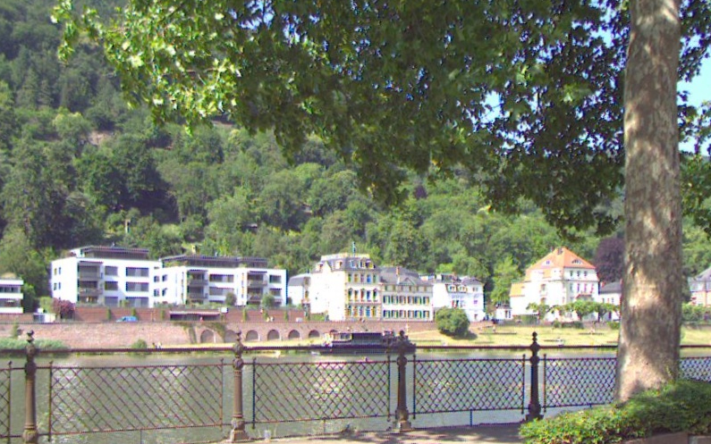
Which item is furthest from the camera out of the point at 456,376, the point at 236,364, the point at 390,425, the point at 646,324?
the point at 456,376

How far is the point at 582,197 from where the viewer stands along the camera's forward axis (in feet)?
55.4

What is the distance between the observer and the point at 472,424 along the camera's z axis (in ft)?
38.4

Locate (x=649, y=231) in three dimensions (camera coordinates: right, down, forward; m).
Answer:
(3.12, 0.13, 9.78)

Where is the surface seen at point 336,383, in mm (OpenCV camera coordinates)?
(-254, 1997, 11216)

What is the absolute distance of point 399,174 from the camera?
35.6ft

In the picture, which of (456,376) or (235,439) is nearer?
(235,439)

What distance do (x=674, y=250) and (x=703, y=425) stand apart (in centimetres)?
194

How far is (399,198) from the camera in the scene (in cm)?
1071

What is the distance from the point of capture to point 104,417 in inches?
372

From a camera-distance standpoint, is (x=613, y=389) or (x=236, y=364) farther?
(x=236, y=364)

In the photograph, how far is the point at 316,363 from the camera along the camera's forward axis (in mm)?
11065

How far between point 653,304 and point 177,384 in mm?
5314

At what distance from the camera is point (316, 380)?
36.4ft

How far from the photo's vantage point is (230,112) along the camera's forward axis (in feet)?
38.3

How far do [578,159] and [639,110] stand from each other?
262 inches

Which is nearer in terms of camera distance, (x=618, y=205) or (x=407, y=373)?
(x=618, y=205)

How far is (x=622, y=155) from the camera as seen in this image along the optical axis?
10.0 metres

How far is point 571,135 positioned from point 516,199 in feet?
5.64

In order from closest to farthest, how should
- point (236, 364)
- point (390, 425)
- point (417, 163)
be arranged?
point (236, 364), point (390, 425), point (417, 163)

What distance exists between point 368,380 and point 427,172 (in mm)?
7840

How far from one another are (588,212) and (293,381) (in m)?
8.18

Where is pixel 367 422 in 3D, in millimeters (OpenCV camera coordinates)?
(150, 2591, 11721)
